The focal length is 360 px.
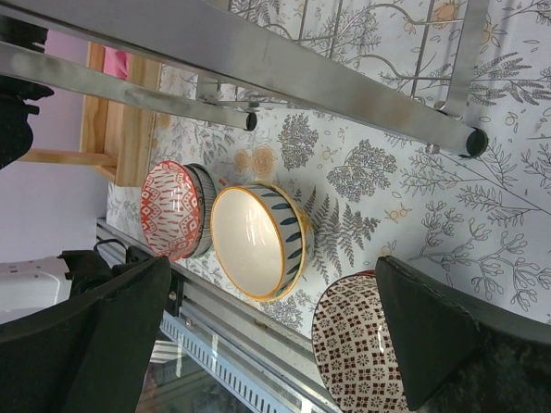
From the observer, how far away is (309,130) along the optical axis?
0.389 meters

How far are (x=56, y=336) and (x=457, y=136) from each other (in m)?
0.252

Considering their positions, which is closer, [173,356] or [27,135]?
[27,135]

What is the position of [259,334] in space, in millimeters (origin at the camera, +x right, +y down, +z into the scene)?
(-19, 160, 451)

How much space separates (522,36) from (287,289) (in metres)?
0.271

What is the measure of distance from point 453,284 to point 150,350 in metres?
0.253

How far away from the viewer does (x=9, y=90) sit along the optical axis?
0.378 metres

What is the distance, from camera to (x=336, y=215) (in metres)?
0.365

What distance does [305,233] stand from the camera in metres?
0.333

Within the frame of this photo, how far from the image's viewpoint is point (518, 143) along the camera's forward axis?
9.95 inches

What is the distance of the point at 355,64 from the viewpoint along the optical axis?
0.348m

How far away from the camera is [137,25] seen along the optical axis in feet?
0.306

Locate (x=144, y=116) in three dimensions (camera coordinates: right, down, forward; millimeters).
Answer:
(-228, -158, 631)

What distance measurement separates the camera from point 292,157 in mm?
408

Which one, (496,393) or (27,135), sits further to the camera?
(27,135)

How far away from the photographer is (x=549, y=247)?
24.0 centimetres

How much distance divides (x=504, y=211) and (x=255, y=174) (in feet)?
0.903

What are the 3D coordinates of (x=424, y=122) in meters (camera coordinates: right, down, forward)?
(0.086, -0.048, 0.207)

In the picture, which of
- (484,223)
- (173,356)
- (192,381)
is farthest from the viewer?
(173,356)

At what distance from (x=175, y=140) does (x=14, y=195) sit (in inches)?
15.98

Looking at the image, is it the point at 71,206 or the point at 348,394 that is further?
the point at 71,206

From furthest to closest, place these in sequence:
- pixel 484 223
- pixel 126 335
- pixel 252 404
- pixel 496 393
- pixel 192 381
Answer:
pixel 192 381
pixel 252 404
pixel 484 223
pixel 126 335
pixel 496 393

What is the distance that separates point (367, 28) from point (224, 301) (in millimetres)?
377
